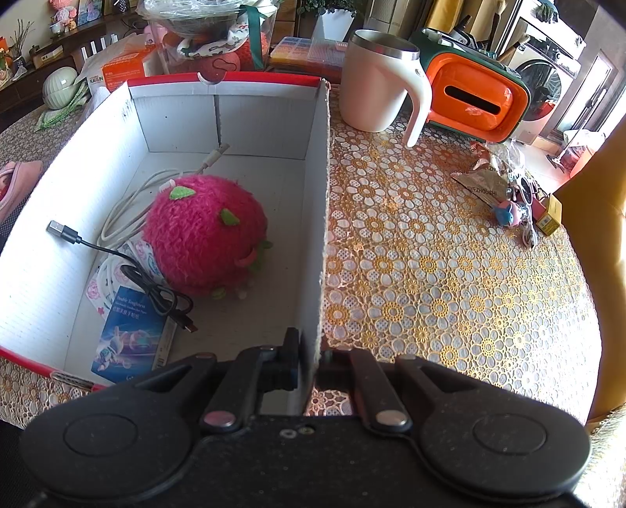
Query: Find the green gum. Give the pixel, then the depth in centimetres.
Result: not in the image
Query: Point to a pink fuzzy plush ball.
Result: (204, 231)
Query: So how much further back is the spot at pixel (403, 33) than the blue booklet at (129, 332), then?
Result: 96.6 centimeters
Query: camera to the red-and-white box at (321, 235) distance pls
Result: 13.8 centimeters
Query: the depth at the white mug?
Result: 29.7 centimeters
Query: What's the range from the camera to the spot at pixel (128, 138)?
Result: 25.1 centimeters
